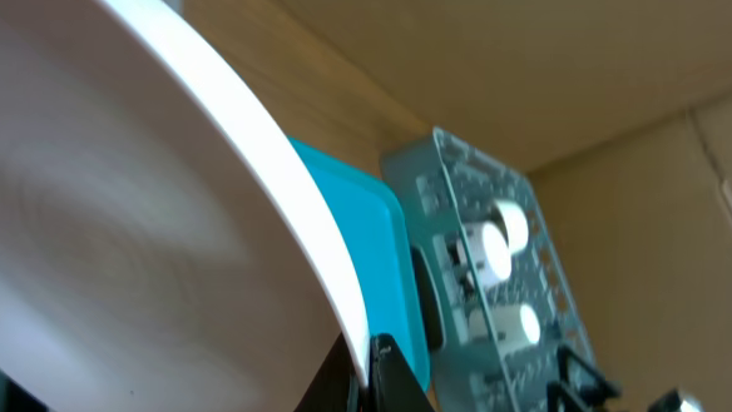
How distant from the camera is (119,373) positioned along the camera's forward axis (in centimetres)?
15.0

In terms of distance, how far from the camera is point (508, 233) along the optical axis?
72.0 centimetres

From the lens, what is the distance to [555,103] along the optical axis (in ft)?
2.91

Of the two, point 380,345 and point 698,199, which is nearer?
point 380,345

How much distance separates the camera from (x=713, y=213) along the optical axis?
0.90 meters

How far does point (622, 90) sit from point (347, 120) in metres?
0.64

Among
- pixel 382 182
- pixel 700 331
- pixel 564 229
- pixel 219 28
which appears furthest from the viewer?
pixel 564 229

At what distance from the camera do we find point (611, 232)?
1012mm

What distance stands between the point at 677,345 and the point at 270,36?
100.1cm

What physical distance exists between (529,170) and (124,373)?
1148mm

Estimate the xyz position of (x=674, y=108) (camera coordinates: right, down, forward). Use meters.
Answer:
(0.728, -0.231, 0.951)

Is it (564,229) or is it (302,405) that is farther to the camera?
(564,229)

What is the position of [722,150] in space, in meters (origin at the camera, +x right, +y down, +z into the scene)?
(0.817, -0.126, 0.924)

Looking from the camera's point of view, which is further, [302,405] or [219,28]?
[219,28]

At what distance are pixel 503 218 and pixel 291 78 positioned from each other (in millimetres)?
431

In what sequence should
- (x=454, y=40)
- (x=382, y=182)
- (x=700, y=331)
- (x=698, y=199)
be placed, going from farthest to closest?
(x=698, y=199)
(x=700, y=331)
(x=454, y=40)
(x=382, y=182)

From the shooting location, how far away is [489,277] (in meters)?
0.65

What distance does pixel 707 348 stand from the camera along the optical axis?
82.5cm

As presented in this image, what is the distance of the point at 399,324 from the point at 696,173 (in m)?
0.86

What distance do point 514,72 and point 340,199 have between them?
1.564 feet

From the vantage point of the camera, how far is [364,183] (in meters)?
0.59

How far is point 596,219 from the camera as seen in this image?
104.1 cm

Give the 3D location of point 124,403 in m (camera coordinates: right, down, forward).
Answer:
(-0.090, 0.074, 0.151)
